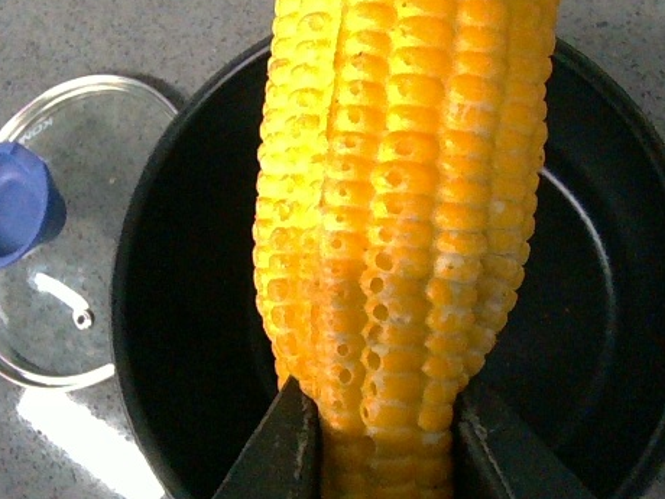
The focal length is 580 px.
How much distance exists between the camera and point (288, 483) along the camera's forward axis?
0.069m

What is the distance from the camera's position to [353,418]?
0.266 ft

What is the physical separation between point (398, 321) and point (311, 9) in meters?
0.050

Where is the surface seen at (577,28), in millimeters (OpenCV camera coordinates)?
(98, -88, 228)

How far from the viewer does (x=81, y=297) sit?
28.3cm

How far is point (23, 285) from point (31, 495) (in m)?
0.102

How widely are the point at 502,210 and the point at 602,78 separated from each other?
8.3 centimetres

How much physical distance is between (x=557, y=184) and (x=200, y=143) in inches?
5.02

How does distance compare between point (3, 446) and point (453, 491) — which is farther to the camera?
point (3, 446)

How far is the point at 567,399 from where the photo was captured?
200 mm

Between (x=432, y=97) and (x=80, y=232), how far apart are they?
253mm

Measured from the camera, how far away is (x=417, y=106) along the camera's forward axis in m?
0.081

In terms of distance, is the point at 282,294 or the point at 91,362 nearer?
the point at 282,294

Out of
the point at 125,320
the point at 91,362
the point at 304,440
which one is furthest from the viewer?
the point at 91,362

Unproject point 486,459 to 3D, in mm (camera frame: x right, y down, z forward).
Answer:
(20, 27, 74)

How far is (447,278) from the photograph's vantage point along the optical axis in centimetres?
8.0

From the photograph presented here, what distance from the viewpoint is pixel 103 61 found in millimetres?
310

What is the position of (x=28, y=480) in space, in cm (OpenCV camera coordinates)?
(-14.7, 11.2, 27.7)

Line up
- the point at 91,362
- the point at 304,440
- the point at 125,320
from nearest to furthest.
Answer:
the point at 304,440
the point at 125,320
the point at 91,362

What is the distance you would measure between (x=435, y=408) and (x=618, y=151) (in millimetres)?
104

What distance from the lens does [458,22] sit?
0.081 meters

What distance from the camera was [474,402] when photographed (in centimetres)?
8.4

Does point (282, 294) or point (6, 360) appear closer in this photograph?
point (282, 294)
